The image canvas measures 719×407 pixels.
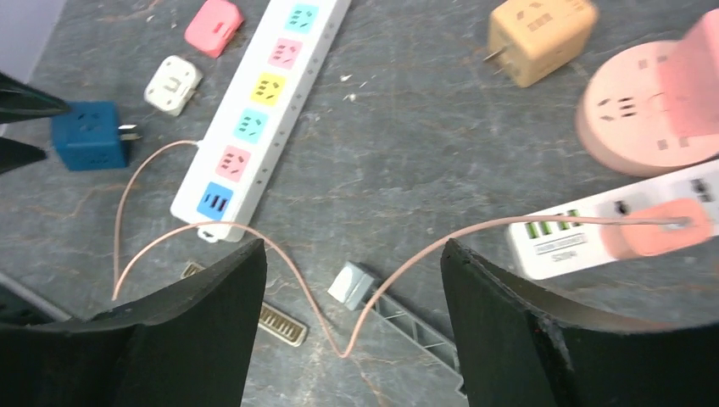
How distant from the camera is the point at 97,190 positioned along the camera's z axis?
45.5 centimetres

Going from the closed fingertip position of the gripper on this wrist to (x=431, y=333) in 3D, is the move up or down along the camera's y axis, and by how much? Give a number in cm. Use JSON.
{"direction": "down", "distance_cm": 8.6}

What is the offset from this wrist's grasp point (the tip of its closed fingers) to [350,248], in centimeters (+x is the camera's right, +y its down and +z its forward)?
(-0.5, 2.4, 19.4)

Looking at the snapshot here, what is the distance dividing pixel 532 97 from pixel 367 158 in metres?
0.158

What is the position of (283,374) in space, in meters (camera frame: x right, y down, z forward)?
(-0.068, 0.156, 0.337)

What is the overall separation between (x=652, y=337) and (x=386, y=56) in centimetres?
37.2

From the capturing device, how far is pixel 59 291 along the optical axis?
0.438m

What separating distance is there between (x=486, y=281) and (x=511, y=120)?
0.265m

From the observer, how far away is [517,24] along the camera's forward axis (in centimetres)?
28.4

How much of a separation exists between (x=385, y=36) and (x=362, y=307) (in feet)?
0.893

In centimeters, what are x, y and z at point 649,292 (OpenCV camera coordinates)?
(21.7, 6.6, 27.0)

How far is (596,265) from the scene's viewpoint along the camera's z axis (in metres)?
0.283

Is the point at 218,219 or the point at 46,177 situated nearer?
the point at 218,219

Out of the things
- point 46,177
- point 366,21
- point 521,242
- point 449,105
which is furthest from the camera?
point 46,177

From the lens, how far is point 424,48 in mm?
365

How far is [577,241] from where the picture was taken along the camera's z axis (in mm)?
263

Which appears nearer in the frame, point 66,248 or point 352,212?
point 352,212

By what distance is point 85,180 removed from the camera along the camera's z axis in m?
0.465

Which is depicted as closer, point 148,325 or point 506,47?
point 148,325

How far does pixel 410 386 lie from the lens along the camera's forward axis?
0.995 feet

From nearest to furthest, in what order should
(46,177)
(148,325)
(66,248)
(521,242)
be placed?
(148,325) < (521,242) < (66,248) < (46,177)

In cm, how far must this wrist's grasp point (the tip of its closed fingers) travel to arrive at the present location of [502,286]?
6.7

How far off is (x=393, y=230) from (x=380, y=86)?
0.482ft

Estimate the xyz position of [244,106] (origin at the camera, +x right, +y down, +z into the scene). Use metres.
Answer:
(-0.116, -0.101, 0.377)

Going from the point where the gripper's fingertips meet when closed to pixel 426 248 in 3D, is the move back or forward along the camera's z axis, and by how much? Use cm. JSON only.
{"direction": "forward", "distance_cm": 17.4}

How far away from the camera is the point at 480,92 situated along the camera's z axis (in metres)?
0.339
